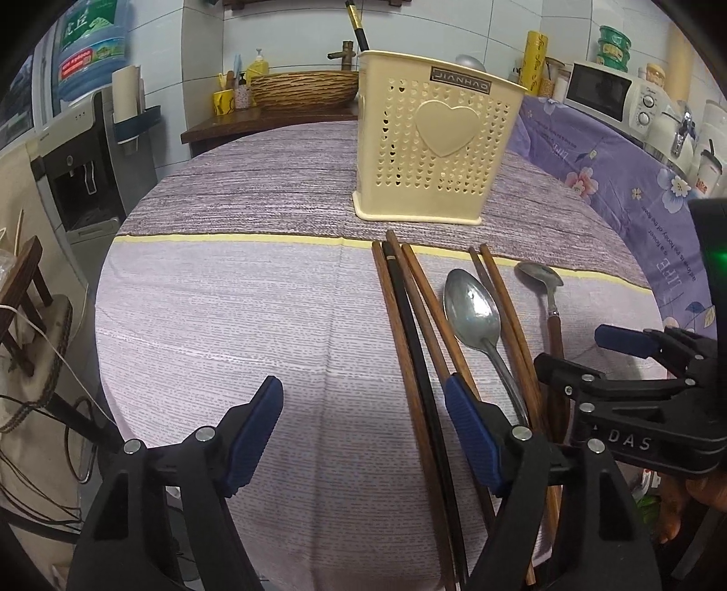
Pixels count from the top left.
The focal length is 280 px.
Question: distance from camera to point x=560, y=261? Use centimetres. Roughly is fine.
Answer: 24 cm

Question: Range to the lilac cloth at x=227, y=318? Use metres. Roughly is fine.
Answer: 0.16 m

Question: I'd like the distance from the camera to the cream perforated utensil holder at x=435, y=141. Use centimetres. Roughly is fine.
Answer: 19 cm

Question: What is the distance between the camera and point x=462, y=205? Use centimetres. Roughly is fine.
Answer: 25 cm

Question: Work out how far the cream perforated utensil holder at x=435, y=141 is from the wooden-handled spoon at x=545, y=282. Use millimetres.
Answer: 147 mm

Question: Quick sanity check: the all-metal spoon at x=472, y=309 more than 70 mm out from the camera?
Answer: Yes

